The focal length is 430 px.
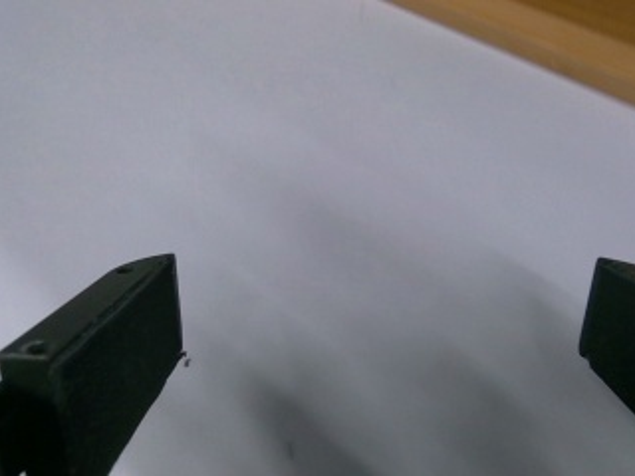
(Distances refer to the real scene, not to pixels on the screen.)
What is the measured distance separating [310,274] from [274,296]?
0.52 inches

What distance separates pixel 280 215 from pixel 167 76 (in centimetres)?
8.6

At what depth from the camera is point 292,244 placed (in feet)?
0.47

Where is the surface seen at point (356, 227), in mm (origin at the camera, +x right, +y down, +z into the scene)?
(13, -4, 145)

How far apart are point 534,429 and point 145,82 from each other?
18.8cm

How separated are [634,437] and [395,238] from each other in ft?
0.28

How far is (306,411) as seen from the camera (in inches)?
4.72

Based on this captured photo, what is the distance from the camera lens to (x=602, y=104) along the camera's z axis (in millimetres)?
164

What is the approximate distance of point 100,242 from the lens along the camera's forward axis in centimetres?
15.0

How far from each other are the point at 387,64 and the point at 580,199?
9.4 cm

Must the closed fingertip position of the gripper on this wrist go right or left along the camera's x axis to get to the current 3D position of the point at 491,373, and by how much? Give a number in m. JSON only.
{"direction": "right", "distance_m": 0.035}

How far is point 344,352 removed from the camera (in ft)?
0.42

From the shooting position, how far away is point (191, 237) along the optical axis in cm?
14.7

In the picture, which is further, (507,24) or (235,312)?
(507,24)

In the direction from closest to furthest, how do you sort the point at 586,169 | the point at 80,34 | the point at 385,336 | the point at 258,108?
1. the point at 385,336
2. the point at 586,169
3. the point at 258,108
4. the point at 80,34

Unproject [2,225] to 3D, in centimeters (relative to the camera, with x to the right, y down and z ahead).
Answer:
(-11.1, -0.5, 15.7)

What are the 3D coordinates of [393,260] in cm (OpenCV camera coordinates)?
(2.5, 0.7, 13.8)

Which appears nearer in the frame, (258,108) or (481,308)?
(481,308)

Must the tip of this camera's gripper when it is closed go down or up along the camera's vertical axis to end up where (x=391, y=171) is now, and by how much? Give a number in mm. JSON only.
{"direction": "up", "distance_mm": 31}

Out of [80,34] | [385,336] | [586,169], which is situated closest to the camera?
[385,336]

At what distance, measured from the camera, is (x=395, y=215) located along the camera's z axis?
0.15 meters

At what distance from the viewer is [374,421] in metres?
0.12

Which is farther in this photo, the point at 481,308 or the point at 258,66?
the point at 258,66

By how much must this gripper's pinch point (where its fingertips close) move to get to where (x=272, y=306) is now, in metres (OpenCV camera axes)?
(-0.028, 0.015, 0.023)

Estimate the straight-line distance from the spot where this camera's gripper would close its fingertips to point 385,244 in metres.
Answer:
0.03

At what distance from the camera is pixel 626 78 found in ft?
0.52
